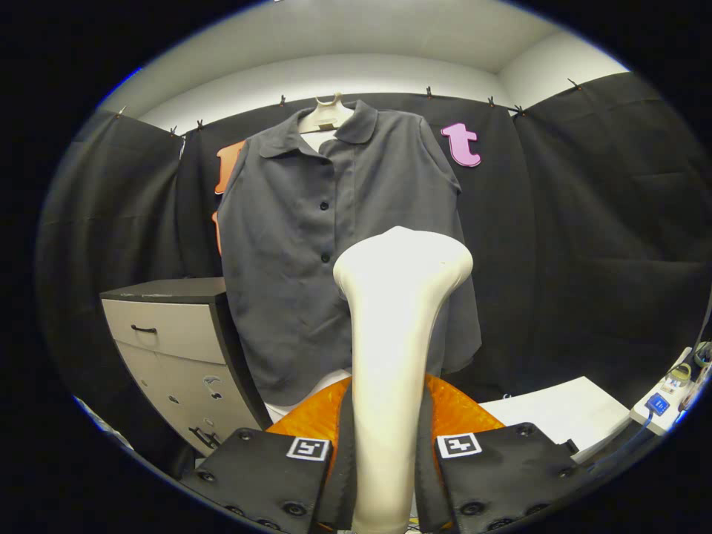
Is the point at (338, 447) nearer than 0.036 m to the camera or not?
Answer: No
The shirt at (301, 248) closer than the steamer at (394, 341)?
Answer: No
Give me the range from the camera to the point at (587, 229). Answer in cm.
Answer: ~61.8 cm
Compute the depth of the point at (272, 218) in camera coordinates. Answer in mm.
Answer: ~406 mm
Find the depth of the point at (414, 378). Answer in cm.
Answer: ~10.2 cm
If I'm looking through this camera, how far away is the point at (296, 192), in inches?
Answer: ~15.7 in
